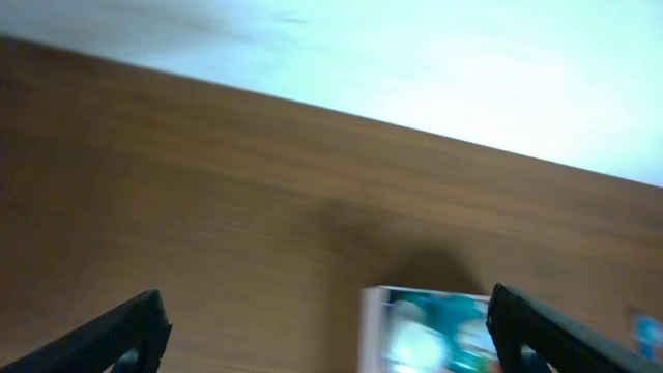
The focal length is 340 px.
- To center the soap box located at (x=425, y=332) on the gripper's axis, what sideways and vertical motion is required? Say it as you would aloud.
- Nine centimetres to the right; twenty-one centimetres down
- Robot self-check: advance 20 centimetres in gripper direction; still short of the soap box located at (x=425, y=332)?
- No
